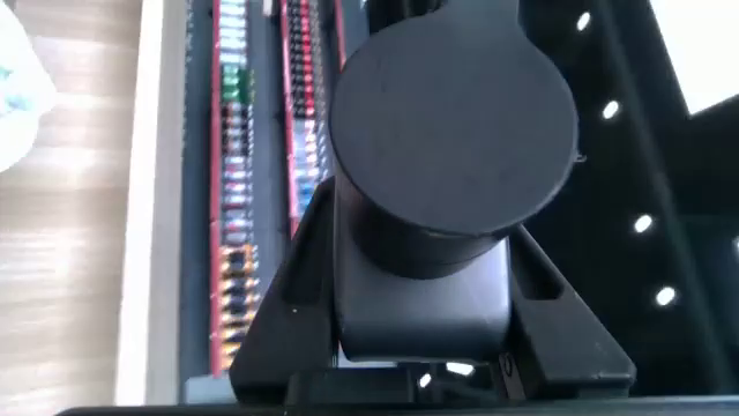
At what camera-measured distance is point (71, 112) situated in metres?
0.61

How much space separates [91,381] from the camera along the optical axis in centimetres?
51.5

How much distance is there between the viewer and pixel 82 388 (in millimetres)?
511

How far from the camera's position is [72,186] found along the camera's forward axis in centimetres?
57.7

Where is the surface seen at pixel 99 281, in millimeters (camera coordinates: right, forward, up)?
(-402, 551, -112)

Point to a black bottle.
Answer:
[449,104]

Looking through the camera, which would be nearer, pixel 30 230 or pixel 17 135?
pixel 17 135

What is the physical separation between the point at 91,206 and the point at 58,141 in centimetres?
12.4

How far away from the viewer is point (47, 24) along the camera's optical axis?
64.3cm

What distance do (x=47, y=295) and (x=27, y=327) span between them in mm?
47

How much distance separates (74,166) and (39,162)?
48 mm

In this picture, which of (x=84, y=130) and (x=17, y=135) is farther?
(x=84, y=130)

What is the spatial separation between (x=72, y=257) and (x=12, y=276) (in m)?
0.07

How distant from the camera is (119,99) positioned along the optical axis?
63.5 centimetres

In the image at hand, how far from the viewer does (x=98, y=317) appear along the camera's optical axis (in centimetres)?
53.8

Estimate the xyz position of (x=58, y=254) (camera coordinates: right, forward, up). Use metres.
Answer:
(-0.462, 0.547, -0.072)

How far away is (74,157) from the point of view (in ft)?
1.94
